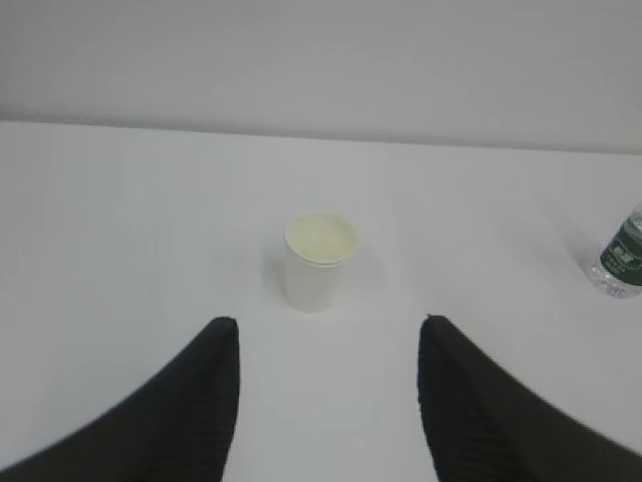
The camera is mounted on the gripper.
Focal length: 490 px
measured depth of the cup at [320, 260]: 0.483 meters
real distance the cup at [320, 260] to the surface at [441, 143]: 0.417 meters
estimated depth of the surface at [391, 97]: 0.738 meters
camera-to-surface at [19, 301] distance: 0.467 meters
